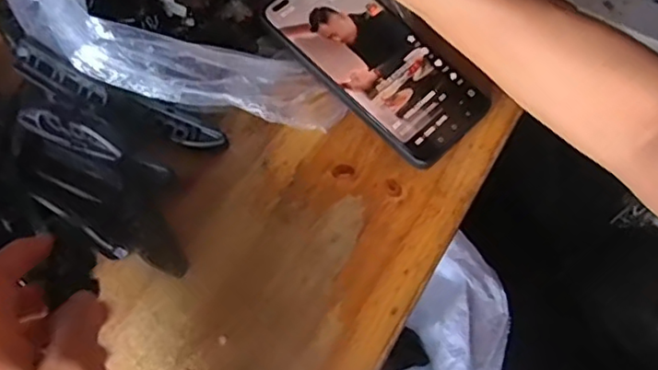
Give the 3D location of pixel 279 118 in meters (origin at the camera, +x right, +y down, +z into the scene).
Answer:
(-0.031, -0.043, 0.404)

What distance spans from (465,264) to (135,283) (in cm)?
29.1

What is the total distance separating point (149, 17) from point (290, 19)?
102mm

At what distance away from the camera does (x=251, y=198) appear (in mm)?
399

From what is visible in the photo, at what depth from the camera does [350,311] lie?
0.359m

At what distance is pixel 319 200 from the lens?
397mm

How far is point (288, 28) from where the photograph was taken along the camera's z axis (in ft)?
1.418

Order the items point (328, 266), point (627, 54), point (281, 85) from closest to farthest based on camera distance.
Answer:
1. point (627, 54)
2. point (328, 266)
3. point (281, 85)

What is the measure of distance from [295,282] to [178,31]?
0.663ft

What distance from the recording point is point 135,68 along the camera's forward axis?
0.376m

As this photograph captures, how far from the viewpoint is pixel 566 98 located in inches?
14.00

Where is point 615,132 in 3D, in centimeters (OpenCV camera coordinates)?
(17.0, -3.1, 34.4)

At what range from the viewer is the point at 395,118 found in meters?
0.407

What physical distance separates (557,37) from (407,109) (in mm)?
113

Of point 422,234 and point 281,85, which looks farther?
point 281,85

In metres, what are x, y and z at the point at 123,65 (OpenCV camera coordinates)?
(-0.121, -0.070, 0.374)

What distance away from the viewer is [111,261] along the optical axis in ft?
1.237

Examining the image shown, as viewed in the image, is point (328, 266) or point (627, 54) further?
point (328, 266)

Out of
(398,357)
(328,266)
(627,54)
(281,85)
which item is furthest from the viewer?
(398,357)

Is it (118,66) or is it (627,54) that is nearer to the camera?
(627,54)

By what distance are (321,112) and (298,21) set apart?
69 millimetres

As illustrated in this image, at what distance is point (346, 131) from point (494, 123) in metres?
0.106

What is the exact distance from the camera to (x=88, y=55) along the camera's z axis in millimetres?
371
